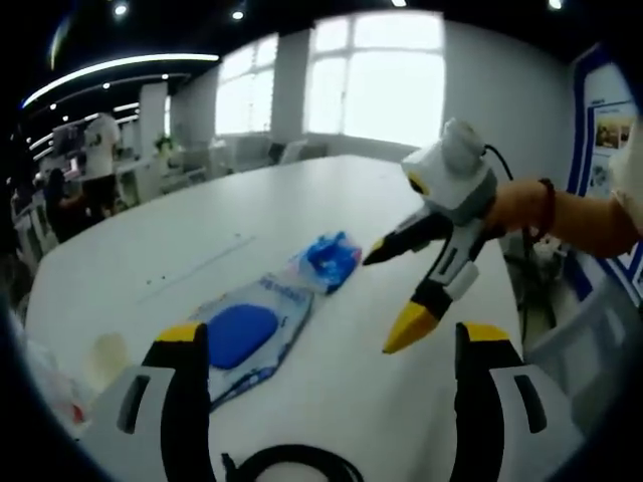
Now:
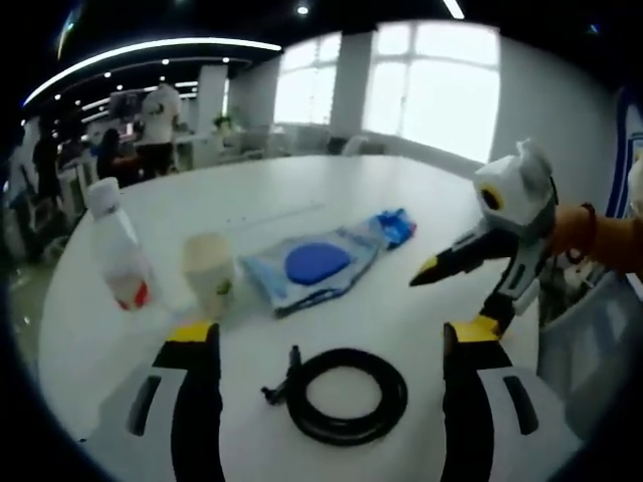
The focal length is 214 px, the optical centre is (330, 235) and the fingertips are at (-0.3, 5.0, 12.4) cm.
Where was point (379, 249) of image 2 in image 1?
[314, 298]
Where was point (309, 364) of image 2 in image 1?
[246, 464]
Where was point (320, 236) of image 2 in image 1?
[243, 292]
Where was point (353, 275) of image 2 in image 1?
[281, 348]
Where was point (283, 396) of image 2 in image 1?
out of view
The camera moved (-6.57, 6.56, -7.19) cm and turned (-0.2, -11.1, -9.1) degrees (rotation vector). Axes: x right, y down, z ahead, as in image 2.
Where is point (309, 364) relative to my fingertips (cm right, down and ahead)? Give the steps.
In image 1: (246, 464)
Lens distortion: too large to triangulate
Depth by eye ≈ 17.5 cm
Right of the camera ≈ -1.9 cm
Down from the camera ≈ 12.2 cm
From the fingertips = (right, down, depth) - fingertips = (-1.9, 12.2, 17.5) - (-0.3, 5.0, 12.4) = (-1.6, 7.2, 5.1) cm
Between the fingers? no
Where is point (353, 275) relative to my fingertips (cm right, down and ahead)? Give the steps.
In image 1: (281, 348)
Lens distortion: too large to triangulate
Depth by eye ≈ 30.4 cm
Right of the camera = (x - centre x) × depth / focal length = (353 - 330) × 30.4 / 214 = 3.3 cm
Down from the camera = (y - centre y) × depth / focal length = (275 - 235) × 30.4 / 214 = 5.7 cm
From the fingertips = (right, down, depth) - fingertips = (3.3, 5.7, 30.4) - (-0.3, 5.0, 12.4) = (3.6, 0.7, 18.0) cm
Between the fingers? no
